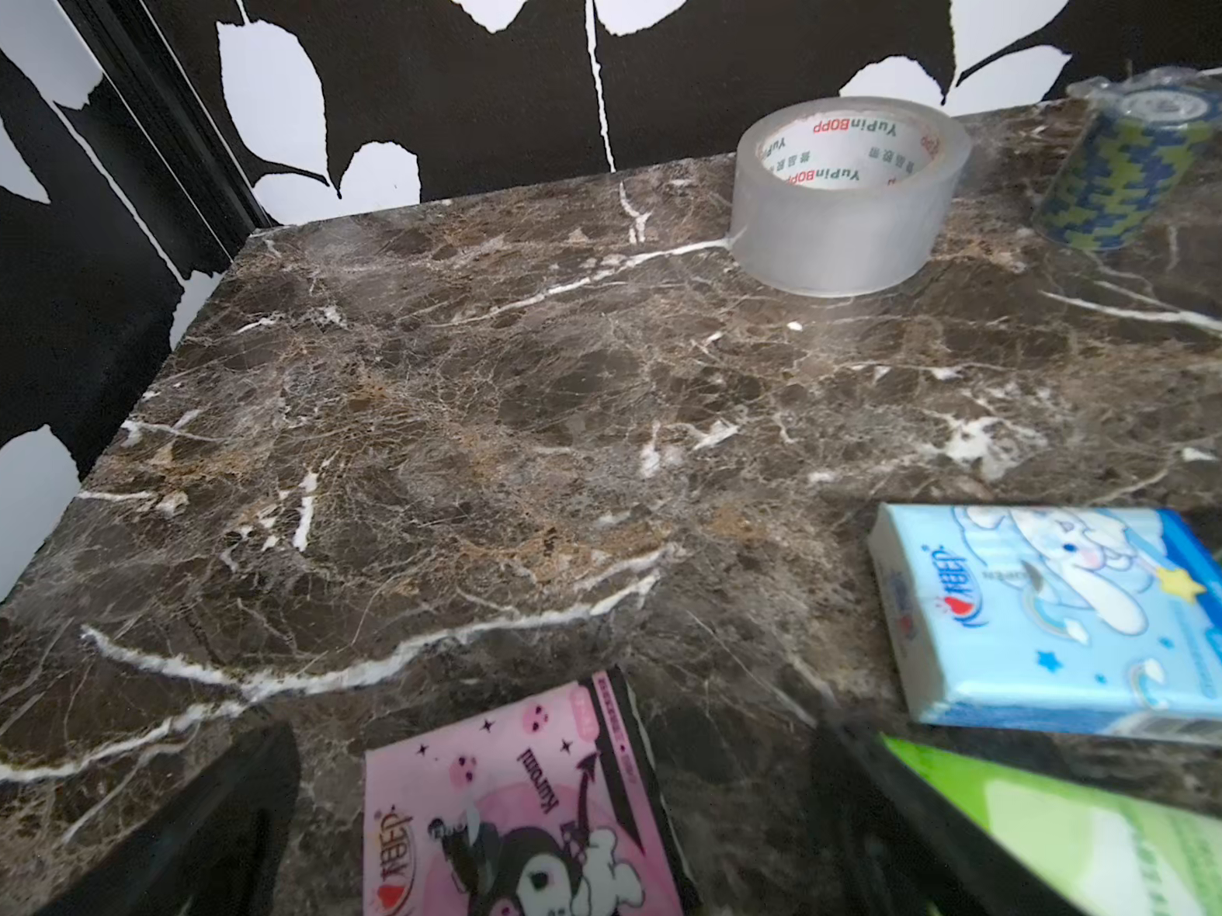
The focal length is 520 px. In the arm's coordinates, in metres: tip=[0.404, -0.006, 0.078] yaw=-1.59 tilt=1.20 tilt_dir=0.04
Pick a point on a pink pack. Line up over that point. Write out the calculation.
Pink pack: at (518, 826)
Spot straight below the gripper: (583, 790)
Gap right in the picture ≈ -0.016 m
Gap up in the picture ≈ -0.006 m
Picture right, in the arm's axes = (cos(yaw), sin(yaw)) = (cos(-1.59), sin(-1.59)) = (-0.019, -1.000)
Picture up, in the arm's axes = (-sin(yaw), cos(yaw)) = (1.000, -0.019)
Move = gap right · picture right + gap up · picture up = -0.016 · (-0.019, -1.000) + (-0.006) · (1.000, -0.019) = (-0.006, 0.016) m
New position = tip + move = (0.404, -0.006) + (-0.006, 0.016) = (0.398, 0.010) m
Length of the move = √((-0.006)² + 0.016²) = 0.017 m
Already lined up (within 0.02 m)? 0.017 < 0.02, so yes
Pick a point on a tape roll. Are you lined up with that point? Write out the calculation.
Tape roll: at (848, 166)
Spot straight below the gripper: (583, 790)
Gap right in the picture ≈ 0.155 m
Gap up in the picture ≈ 0.272 m
Picture right, in the arm's axes = (cos(yaw), sin(yaw)) = (cos(-1.59), sin(-1.59)) = (-0.019, -1.000)
Picture up, in the arm's axes = (-sin(yaw), cos(yaw)) = (1.000, -0.019)
Move = gap right · picture right + gap up · picture up = 0.155 · (-0.019, -1.000) + 0.272 · (1.000, -0.019) = (0.269, -0.160) m
New position = tip + move = (0.404, -0.006) + (0.269, -0.160) = (0.673, -0.166) m
Length of the move = √(0.269² + (-0.160)²) = 0.313 m
Lined up (within 0.02 m)? 0.313 ≥ 0.02, so no
